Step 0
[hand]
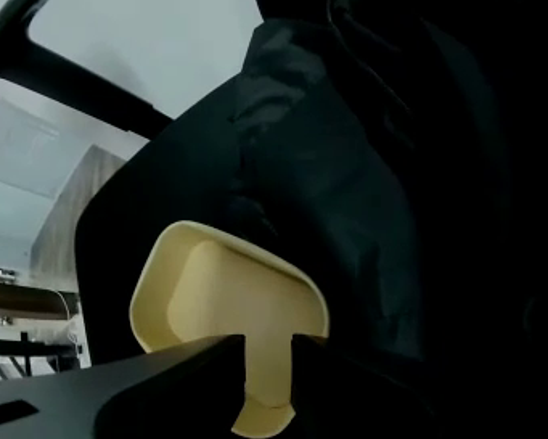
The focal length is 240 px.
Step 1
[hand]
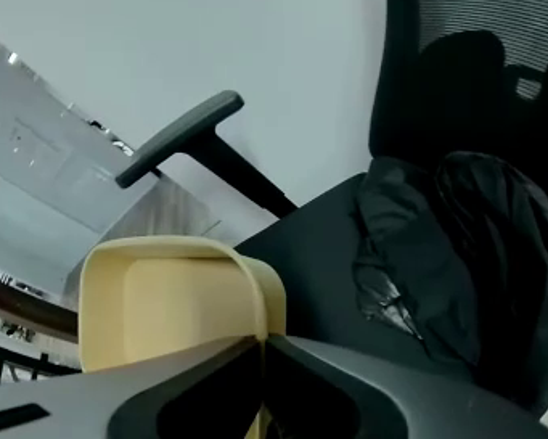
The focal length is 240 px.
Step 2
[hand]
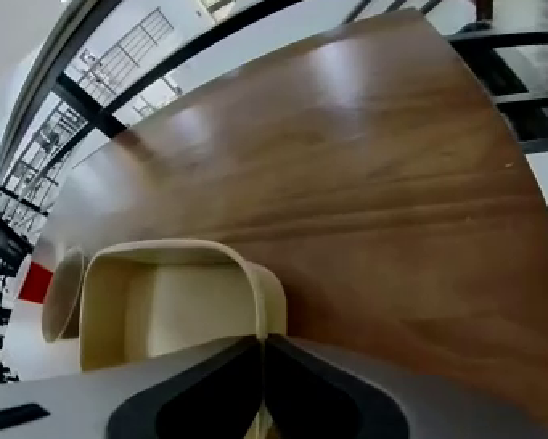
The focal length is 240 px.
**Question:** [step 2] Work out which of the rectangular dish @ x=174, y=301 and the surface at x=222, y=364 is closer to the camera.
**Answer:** The surface at x=222, y=364.

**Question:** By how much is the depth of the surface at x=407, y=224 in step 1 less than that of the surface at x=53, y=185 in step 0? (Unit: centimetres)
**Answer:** 197.4 centimeters.

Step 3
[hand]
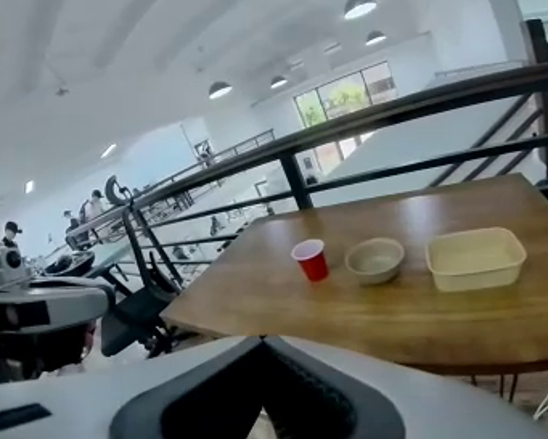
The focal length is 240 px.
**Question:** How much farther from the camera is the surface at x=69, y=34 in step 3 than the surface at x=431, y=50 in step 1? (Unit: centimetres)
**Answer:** 214.8 centimeters.

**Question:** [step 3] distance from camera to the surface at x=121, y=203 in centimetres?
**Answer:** 120.5 centimeters.

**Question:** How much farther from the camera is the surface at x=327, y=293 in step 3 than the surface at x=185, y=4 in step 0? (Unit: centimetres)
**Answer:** 16.2 centimeters.

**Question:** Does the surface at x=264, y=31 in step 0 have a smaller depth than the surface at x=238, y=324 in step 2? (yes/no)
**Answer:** No.

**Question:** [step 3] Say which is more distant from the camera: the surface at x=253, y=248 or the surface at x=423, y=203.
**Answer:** The surface at x=253, y=248.

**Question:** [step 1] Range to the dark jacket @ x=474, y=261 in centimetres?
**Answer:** 22.9 centimeters.

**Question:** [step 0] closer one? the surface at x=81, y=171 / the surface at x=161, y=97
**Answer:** The surface at x=161, y=97.

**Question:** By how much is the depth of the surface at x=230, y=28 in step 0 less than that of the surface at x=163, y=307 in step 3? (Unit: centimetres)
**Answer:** 83.9 centimeters.

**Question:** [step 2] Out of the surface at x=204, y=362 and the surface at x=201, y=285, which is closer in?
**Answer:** The surface at x=204, y=362.

